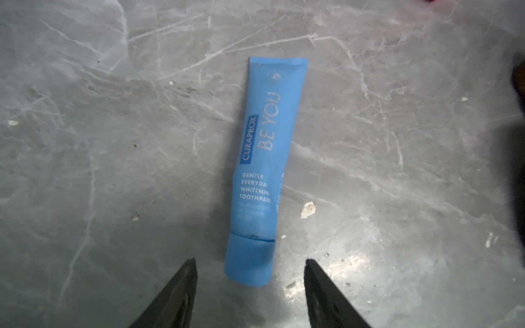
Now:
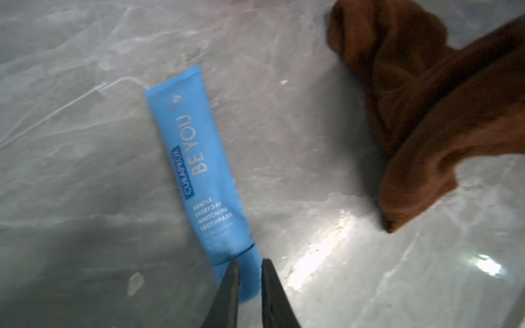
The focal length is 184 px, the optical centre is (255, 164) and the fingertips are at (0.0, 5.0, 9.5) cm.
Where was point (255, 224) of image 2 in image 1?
[413, 209]
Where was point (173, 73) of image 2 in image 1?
[372, 50]
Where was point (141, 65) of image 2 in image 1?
[347, 32]
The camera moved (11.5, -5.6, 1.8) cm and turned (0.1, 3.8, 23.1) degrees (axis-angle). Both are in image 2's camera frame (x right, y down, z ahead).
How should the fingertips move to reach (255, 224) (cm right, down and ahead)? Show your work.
In image 1: (413, 209)
Lens distortion: small
Without the rotation = (413, 209) rotated by (-0.1, -3.8, -23.1) degrees = (398, 147)
Shift in x = 398 − 255 = 143 px
Pixels from centre = 398 − 255 = 143 px
Depth = (focal length × move right − pixels from centre × move ahead) ÷ shift = (184 × 11.5 − 143 × 1.8) ÷ 143 = (2116 − 257.4) ÷ 143 = 1858.6 ÷ 143 = 13.0 cm
Right of the camera ≈ 0.0 cm
Down from the camera ≈ 4.0 cm
Offset = (right, down, depth) − fingertips = (0.0, 4.0, 13.0) − (0.0, 5.0, 9.5) = (0.0, -1.0, 3.5) cm
Is that point where the fingertips would close? no
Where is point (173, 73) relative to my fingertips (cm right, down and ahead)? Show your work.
In image 1: (372, 50)
Lens distortion: small
Without the rotation = (372, 50) rotated by (-0.1, -3.8, -23.1) degrees = (304, 21)
Shift in x = 304 − 173 = 131 px
Pixels from centre = 304 − 255 = 49 px
Depth = (focal length × move right − pixels from centre × move ahead) ÷ shift = (184 × 11.5 − 49 × 1.8) ÷ 131 = (2116 − 88.2) ÷ 131 = 2027.8 ÷ 131 = 15.5 cm
Right of the camera ≈ -6.9 cm
Down from the camera ≈ -7.2 cm
Offset = (right, down, depth) − fingertips = (-6.9, -7.2, 15.5) − (0.0, 5.0, 9.5) = (-6.9, -12.2, 6.0) cm
Is that point where the fingertips would close? no
